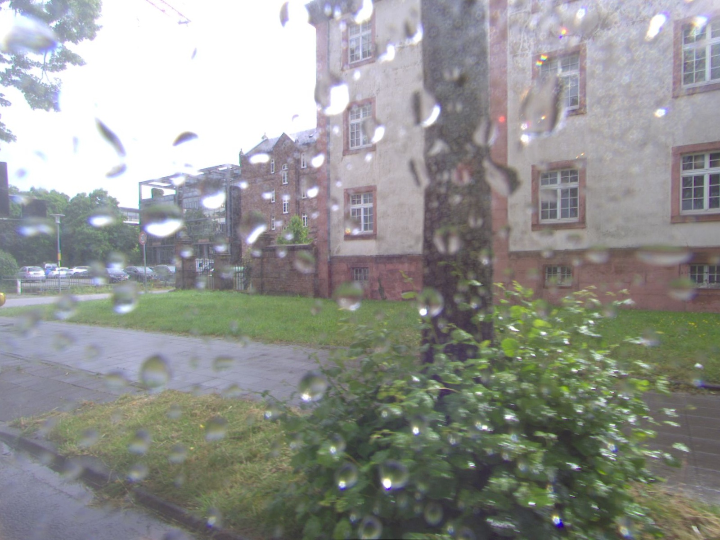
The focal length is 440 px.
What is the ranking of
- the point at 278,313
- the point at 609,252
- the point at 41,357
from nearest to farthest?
the point at 41,357
the point at 278,313
the point at 609,252

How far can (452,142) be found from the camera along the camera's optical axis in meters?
2.43

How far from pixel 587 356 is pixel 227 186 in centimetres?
7018

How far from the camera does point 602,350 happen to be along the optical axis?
6.19 m

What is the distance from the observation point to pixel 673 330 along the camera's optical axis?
7.34 meters

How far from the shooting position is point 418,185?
53.4 ft

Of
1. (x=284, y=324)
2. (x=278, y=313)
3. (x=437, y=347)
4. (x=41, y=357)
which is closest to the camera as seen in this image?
(x=437, y=347)

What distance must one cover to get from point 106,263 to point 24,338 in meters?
75.9

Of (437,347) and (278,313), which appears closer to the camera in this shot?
(437,347)

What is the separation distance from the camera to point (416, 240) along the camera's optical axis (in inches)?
644

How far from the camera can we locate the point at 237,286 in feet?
74.4

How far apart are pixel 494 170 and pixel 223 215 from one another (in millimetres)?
72114

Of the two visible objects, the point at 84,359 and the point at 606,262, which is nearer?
the point at 84,359

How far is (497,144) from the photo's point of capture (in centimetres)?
243

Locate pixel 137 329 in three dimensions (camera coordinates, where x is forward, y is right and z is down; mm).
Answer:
(10450, -5111, 1314)

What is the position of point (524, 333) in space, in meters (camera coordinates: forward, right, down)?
(2.93, 1.11, 0.41)

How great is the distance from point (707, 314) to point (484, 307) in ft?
33.9

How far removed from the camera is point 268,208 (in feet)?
213

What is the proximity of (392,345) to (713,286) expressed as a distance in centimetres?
986

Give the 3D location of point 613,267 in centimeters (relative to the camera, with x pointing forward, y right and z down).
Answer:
(1257, 742, -5)

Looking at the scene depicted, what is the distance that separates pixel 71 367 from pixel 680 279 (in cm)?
1392

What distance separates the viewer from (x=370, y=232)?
17.7 metres

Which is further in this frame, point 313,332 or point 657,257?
point 657,257
